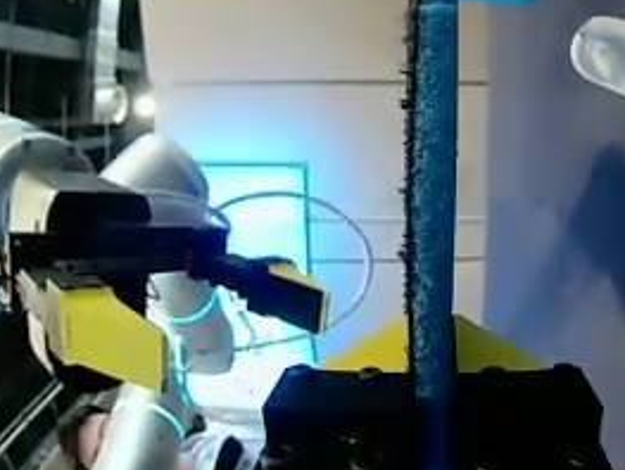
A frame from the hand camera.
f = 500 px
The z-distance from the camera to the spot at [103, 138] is 644.7 centimeters.
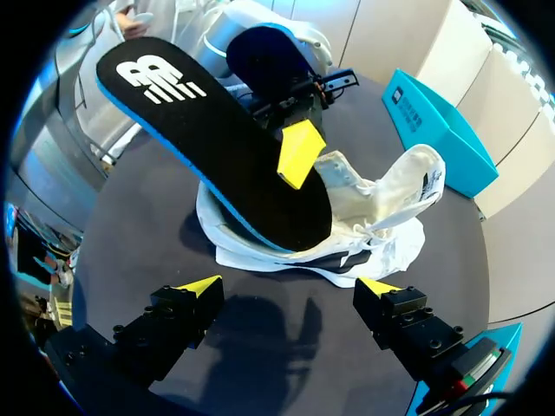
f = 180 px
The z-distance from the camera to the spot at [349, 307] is 20.5 centimeters.
